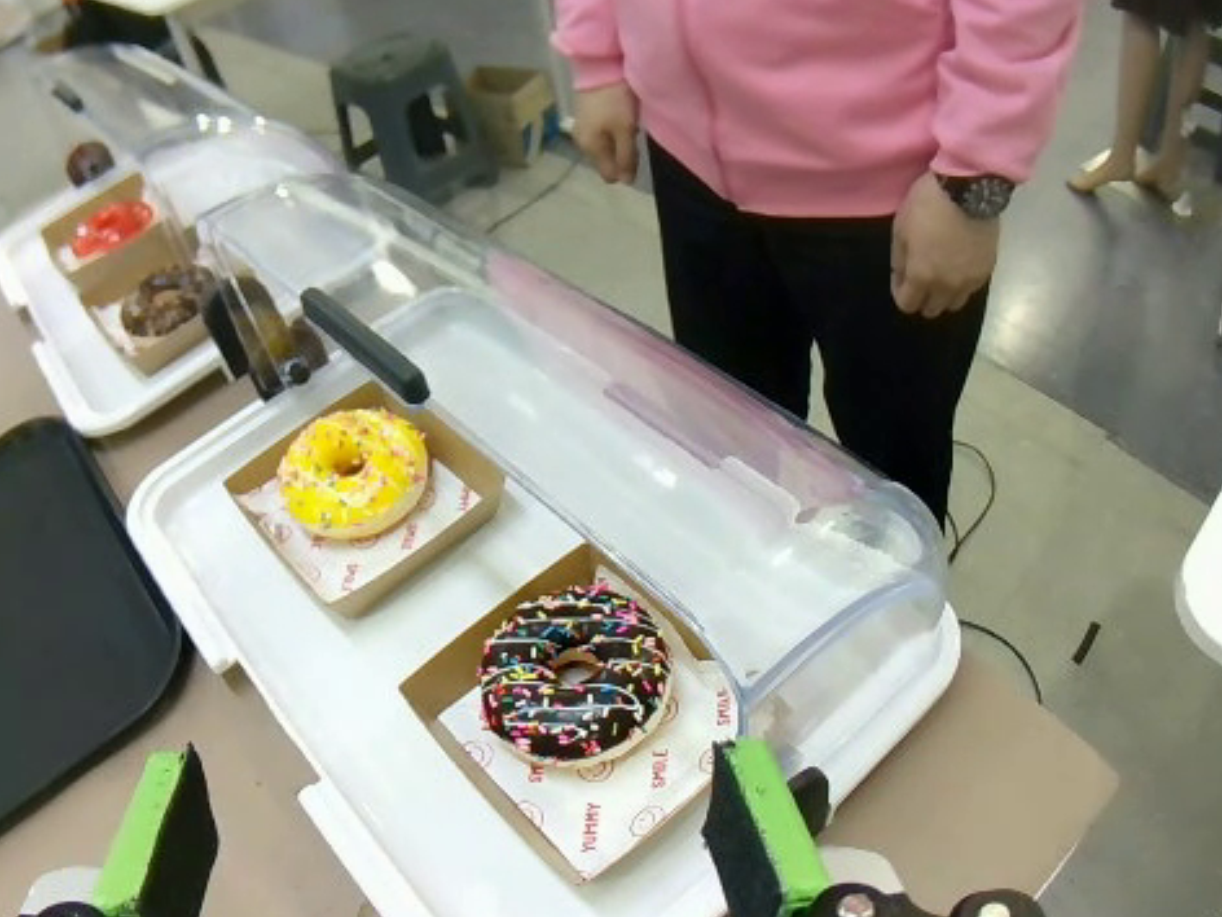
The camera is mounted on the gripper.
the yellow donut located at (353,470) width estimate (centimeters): 9
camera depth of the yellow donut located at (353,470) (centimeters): 58
